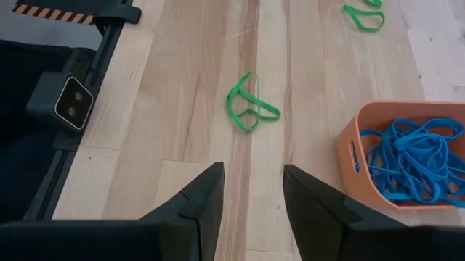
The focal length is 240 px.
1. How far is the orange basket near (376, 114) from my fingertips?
20.4 cm
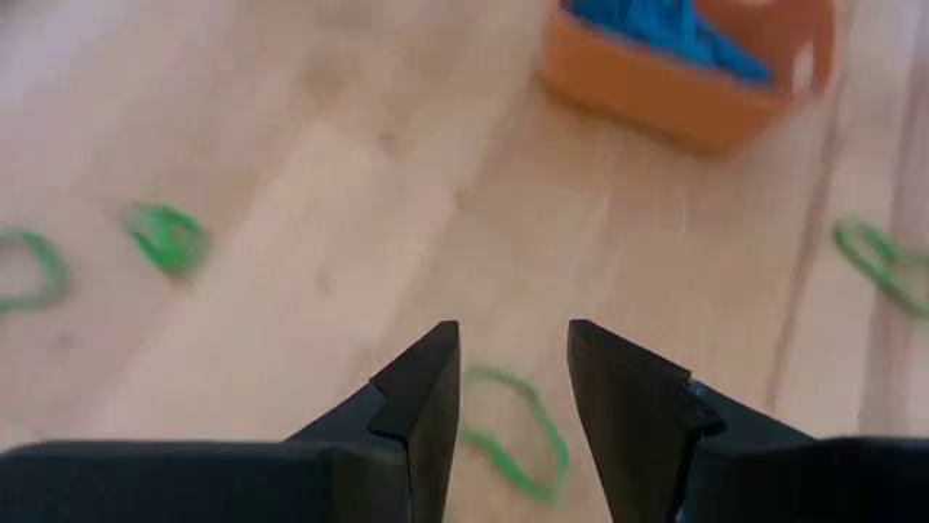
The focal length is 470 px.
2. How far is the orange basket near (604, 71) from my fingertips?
20.1 cm
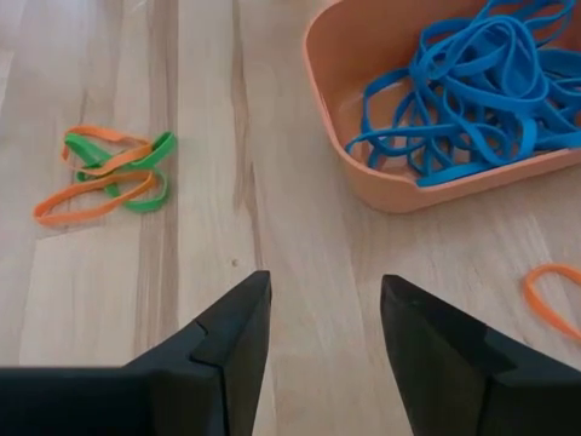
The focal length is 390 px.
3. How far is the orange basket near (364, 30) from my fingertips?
15.4 cm
